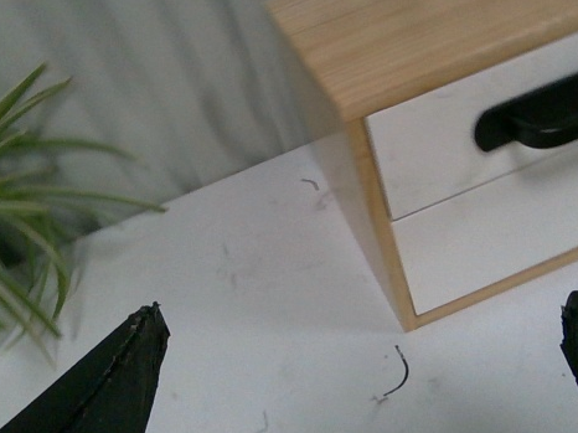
**Tell me which of the point at column 143, row 258 and the drawer at column 428, row 144 sits nearer to the lens.**
drawer at column 428, row 144

**Distance from camera: which is greater, the point at column 494, row 268 or the point at column 274, row 164?**
point at column 274, row 164

**So how far away from us is the point at column 264, row 164 in this picture in centimeters? Leave out the unit.**
64.5

